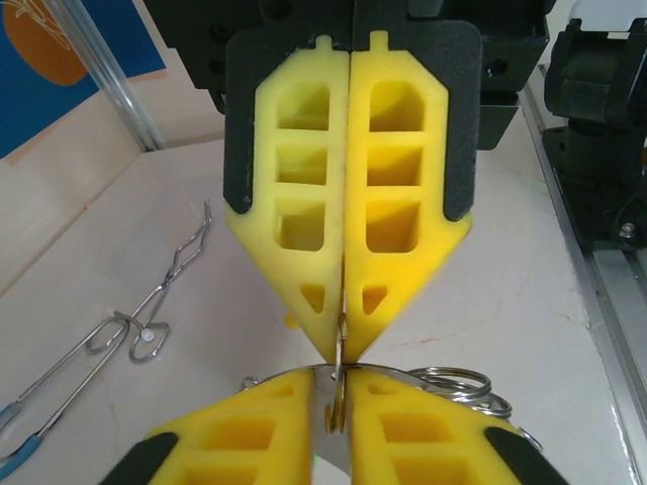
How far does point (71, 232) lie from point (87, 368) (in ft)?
1.053

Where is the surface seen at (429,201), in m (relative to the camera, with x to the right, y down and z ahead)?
(0.020, -0.008, 0.077)

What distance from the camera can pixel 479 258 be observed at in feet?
1.206

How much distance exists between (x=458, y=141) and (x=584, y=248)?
0.335m

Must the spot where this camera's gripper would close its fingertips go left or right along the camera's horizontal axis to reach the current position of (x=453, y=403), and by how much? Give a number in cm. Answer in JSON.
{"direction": "right", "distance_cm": 2.2}

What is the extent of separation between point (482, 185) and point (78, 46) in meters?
0.756

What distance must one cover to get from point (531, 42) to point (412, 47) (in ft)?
0.152

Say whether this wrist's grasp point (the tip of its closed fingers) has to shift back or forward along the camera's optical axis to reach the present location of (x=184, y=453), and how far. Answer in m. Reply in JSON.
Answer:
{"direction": "back", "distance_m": 0.033}

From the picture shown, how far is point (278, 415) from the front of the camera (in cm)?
7.1

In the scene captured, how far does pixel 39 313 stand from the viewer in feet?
1.616

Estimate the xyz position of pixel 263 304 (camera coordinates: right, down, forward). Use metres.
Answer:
(-0.061, 0.063, 0.400)

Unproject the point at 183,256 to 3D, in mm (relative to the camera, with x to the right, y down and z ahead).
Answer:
(-177, 18, 498)

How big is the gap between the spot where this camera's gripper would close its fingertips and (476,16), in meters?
0.101

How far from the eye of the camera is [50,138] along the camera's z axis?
67.4 cm

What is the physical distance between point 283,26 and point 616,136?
0.368 meters

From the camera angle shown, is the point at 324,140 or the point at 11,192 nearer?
the point at 324,140

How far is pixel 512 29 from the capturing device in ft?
0.338

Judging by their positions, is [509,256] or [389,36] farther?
[509,256]

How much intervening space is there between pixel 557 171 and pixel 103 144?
77.7 cm

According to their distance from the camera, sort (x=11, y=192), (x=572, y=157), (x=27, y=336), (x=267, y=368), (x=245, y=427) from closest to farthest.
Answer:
1. (x=245, y=427)
2. (x=267, y=368)
3. (x=572, y=157)
4. (x=27, y=336)
5. (x=11, y=192)

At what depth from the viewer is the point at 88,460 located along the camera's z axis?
0.323 m

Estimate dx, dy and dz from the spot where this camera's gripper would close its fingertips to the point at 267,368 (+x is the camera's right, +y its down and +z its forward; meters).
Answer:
(-0.050, 0.074, 0.249)

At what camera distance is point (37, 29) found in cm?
66.6

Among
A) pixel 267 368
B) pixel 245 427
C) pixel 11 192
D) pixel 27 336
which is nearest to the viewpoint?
pixel 245 427

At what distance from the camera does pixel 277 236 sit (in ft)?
0.267

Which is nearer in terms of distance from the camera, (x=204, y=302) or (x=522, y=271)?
(x=522, y=271)

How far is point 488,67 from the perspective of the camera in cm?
11.0
